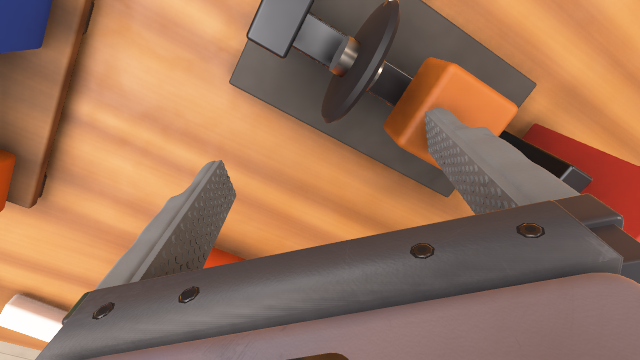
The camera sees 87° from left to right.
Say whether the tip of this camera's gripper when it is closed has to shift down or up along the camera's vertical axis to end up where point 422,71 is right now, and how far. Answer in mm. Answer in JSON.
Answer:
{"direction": "up", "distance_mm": 49}

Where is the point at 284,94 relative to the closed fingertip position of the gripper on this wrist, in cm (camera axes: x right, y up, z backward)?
(-3.0, 5.3, -7.6)

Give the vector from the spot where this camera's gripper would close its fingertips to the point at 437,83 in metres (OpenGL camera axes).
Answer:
(0.057, 0.036, 0.014)

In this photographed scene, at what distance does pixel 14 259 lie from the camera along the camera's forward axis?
0.313 metres

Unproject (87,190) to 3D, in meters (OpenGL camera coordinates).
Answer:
(-0.201, -0.009, -0.290)

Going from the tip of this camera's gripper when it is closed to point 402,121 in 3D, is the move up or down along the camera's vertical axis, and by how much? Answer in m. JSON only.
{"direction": "up", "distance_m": 0.019}

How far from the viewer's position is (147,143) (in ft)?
0.911

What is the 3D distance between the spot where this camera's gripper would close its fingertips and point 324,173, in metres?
0.120

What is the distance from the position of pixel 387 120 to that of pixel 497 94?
0.061 m

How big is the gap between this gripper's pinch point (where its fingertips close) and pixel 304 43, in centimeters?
8.3

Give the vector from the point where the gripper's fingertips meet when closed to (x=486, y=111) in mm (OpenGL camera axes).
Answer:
(86, 23, 7)

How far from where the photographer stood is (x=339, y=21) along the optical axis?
0.795 ft

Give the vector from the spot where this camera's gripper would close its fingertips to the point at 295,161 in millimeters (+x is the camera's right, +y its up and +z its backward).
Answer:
(-24, 3, -112)

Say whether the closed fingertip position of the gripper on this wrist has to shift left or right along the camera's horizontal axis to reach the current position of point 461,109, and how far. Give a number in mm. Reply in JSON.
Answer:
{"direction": "right", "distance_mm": 72}

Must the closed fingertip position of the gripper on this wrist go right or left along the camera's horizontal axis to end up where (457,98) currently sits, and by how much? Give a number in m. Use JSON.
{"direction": "right", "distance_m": 0.068}

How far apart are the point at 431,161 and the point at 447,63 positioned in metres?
0.052

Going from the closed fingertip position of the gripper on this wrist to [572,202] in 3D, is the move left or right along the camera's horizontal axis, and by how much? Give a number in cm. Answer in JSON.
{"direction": "right", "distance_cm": 5.9}

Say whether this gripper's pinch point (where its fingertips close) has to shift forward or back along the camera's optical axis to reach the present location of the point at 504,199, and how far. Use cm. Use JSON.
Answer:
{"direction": "back", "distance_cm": 8.7}

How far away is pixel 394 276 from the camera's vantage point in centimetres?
6.3

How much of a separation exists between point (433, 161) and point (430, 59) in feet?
0.190
